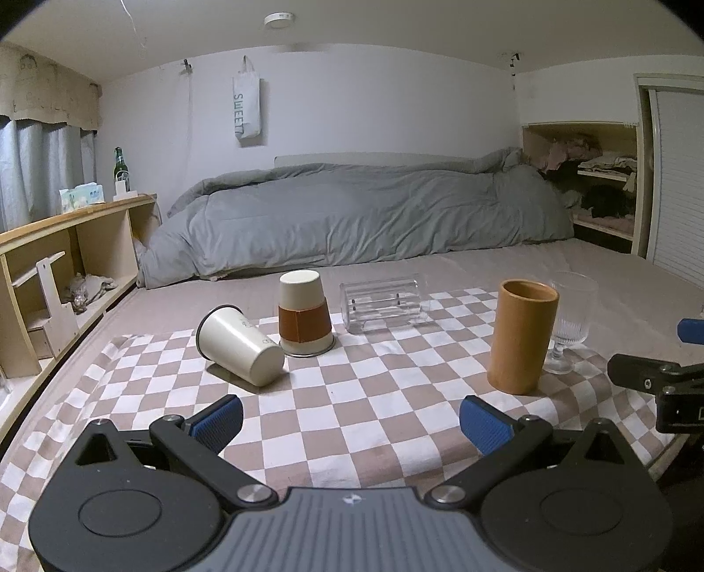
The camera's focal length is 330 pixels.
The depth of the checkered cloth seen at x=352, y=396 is 37 cm.
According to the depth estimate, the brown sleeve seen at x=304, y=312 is 43 cm from the camera.
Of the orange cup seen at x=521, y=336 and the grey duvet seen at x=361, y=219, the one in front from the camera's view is the orange cup.
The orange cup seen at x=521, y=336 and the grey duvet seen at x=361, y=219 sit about 92 cm from each other.
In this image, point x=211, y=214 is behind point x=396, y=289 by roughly 55 cm.
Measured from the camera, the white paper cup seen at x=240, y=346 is 38 cm away.
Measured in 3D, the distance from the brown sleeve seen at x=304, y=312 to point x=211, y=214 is 83 cm.
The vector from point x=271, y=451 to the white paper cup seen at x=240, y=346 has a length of 14 cm.
